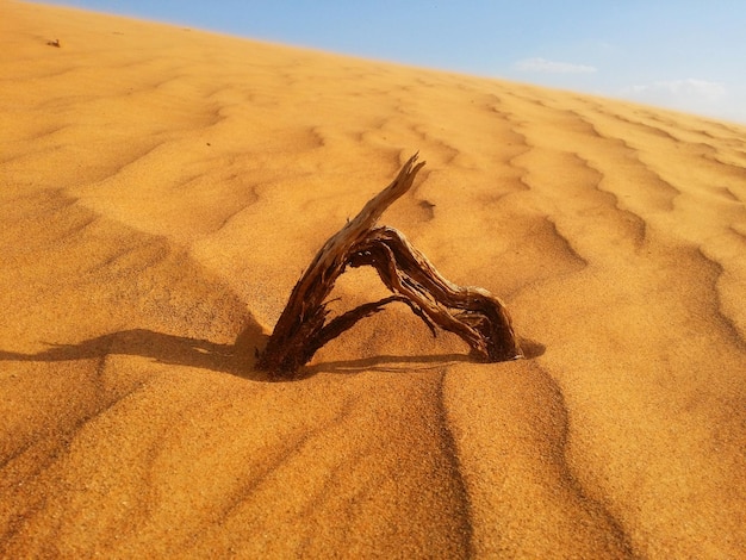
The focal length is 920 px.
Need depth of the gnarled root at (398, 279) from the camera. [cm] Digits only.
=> 81.2
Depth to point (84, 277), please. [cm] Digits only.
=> 92.9
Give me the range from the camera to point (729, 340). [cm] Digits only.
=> 93.6
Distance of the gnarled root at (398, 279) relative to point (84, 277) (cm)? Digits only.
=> 33.4
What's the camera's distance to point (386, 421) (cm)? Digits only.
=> 75.8
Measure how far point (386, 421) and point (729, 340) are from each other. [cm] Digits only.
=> 39.7
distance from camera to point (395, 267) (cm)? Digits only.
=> 80.5
